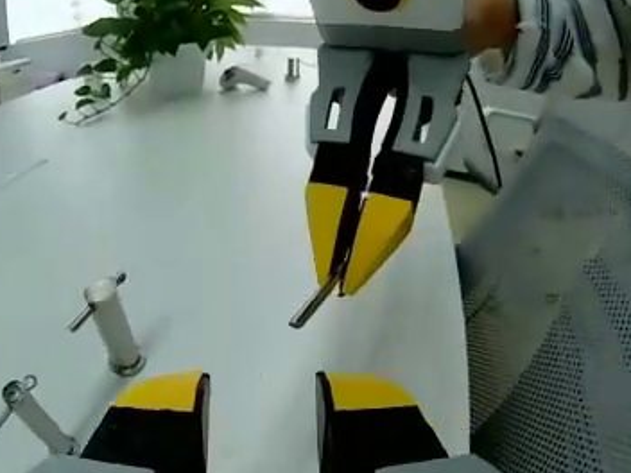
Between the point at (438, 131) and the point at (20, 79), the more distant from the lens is the point at (20, 79).
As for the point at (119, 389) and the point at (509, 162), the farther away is the point at (509, 162).
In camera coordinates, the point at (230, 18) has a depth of 74.7 cm.
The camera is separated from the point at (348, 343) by 25.5 cm.
